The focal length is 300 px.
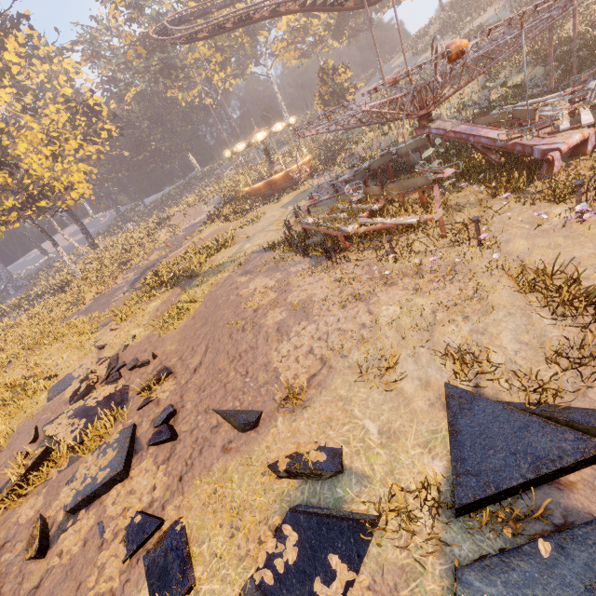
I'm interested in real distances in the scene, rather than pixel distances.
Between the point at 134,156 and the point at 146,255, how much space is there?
42362 mm

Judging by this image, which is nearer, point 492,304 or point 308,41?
point 492,304

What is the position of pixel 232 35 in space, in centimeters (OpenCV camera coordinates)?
(-1156, -4616, 5247)

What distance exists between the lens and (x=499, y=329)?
5.06 meters

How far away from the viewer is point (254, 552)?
4027mm

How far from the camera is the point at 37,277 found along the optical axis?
62.0 m

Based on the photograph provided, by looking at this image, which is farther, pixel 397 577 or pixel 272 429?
pixel 272 429

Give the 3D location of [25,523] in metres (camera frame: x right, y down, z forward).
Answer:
(-5.83, 4.83, 6.38)

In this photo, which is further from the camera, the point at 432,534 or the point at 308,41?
the point at 308,41

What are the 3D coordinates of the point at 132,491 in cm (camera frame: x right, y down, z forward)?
(-325, 380, 587)

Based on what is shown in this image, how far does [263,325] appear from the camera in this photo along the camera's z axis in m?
8.41

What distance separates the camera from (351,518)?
153 inches

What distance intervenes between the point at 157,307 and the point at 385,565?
13.5 m

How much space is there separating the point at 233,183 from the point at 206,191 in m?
10.0

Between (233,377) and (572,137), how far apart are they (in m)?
11.2

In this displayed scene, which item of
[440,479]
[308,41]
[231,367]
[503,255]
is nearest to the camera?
[440,479]

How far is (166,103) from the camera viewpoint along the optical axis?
67000mm

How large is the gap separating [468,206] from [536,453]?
303 inches

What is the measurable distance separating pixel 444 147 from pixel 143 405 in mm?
16779

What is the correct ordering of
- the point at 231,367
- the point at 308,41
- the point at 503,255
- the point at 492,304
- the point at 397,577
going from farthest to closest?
the point at 308,41
the point at 231,367
the point at 503,255
the point at 492,304
the point at 397,577

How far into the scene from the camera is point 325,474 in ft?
14.4

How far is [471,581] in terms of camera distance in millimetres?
2920

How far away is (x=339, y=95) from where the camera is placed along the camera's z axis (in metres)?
36.1
